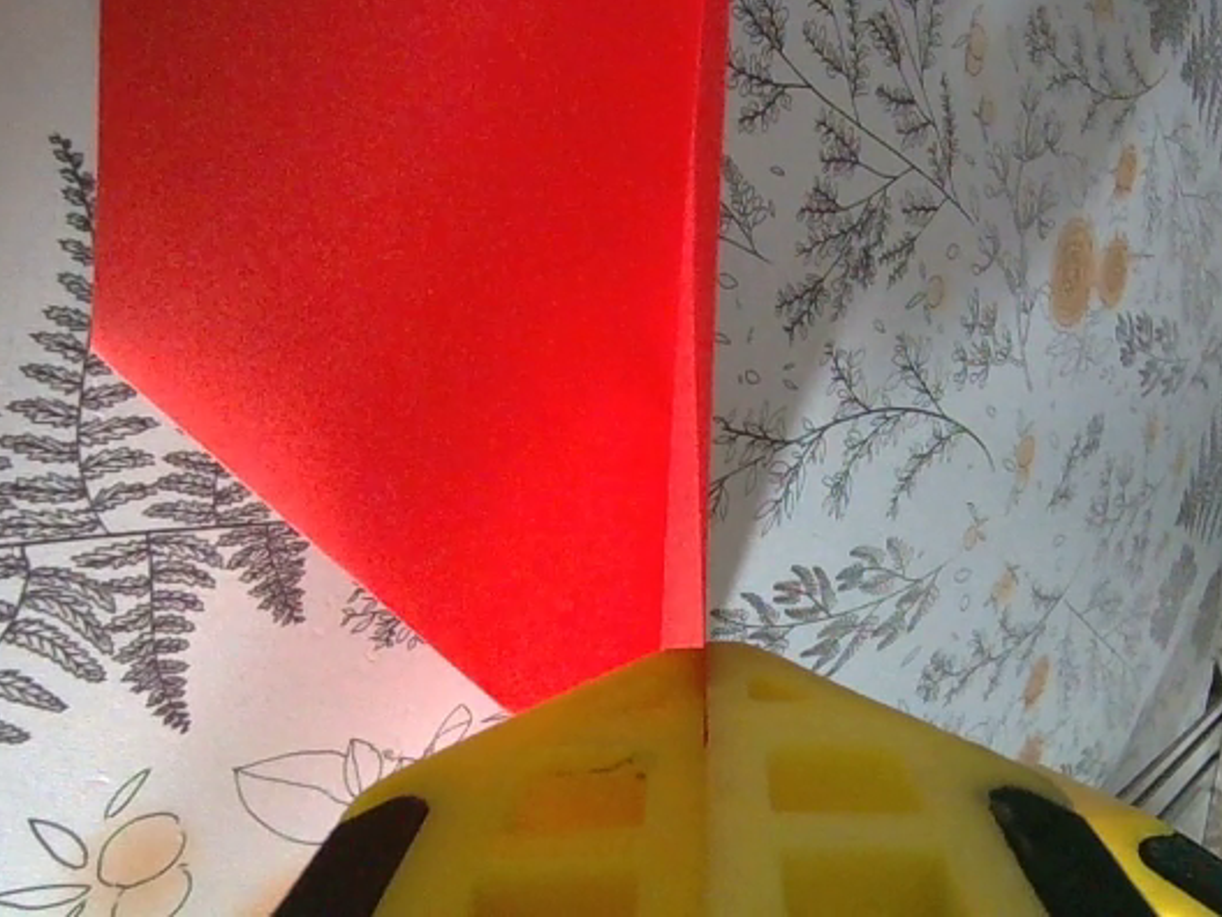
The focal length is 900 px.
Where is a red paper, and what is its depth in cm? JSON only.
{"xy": [413, 47], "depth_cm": 12.9}
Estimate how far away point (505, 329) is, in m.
0.146
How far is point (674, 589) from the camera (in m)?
0.175
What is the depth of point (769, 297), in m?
0.200
